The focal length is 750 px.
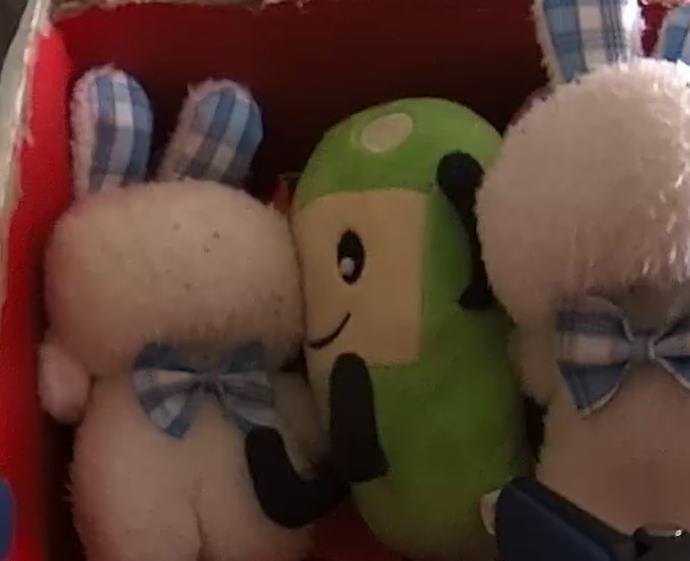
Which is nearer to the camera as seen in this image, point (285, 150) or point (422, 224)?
point (422, 224)

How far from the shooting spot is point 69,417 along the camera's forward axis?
7.50 inches

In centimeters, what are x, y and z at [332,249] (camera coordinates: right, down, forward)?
(-0.3, -0.8, 19.9)

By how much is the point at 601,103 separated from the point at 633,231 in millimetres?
27

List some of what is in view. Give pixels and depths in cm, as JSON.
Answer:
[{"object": "big white rabbit", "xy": [662, 255], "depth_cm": 13.2}, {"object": "small white rabbit", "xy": [178, 336], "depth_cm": 18.7}, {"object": "green bean doll", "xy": [420, 336], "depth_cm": 18.3}, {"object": "red cardboard box", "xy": [26, 245], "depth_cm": 18.3}]

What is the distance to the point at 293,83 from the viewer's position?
247 millimetres

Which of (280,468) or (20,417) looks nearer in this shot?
(20,417)

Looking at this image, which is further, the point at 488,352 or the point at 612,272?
the point at 488,352

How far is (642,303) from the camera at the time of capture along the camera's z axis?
0.140 m

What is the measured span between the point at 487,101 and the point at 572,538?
0.604 ft

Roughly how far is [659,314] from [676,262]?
0.012 metres

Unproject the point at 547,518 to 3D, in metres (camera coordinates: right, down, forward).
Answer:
(0.033, 0.038, 0.114)

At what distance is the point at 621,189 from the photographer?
0.440ft

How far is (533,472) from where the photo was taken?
181 millimetres

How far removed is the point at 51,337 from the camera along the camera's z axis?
190 millimetres

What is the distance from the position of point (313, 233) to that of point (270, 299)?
22 millimetres

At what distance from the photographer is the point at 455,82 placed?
25.0 cm

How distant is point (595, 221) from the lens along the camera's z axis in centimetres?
13.8
